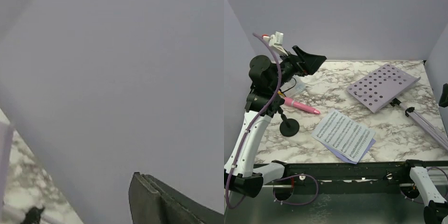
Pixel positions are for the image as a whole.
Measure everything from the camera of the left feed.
1. Depth to pixel 113,182, please.
approximately 92.2 cm
2. distance camera pixel 63,145
approximately 96.4 cm
3. Would you say pixel 41,48 sits under 65 cm away from the camera? True or false?
false
4. What depth would a depth sensor at the camera report for pixel 121,2?
approximately 86.4 cm
5. Which would the camera see as farther away: pixel 74,204 or pixel 187,202?
pixel 74,204
